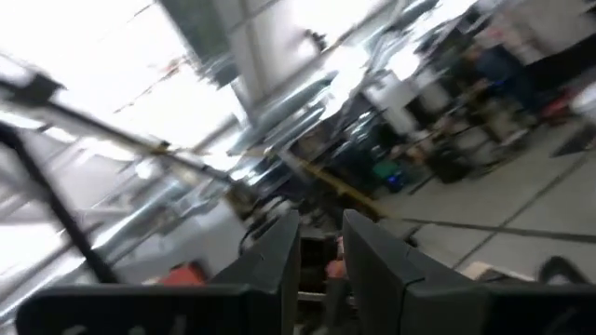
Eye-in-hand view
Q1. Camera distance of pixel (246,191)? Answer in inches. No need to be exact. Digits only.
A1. 190

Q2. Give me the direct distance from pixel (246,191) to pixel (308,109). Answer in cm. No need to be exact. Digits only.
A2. 192

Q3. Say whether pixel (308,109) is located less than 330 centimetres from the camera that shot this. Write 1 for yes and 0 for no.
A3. 0

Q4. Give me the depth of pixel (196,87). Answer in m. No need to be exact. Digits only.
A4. 3.64

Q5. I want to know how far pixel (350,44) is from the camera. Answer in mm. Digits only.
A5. 4826

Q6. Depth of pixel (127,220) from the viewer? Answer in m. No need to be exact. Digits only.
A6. 4.33

